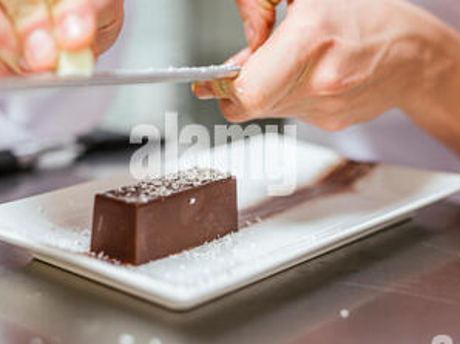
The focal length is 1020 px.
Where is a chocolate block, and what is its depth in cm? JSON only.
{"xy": [164, 215], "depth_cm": 49.8}
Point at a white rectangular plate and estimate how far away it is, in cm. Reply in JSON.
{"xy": [229, 252], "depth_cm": 50.7}
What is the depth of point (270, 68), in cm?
53.5
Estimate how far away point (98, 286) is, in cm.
48.2
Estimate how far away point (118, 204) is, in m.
0.49
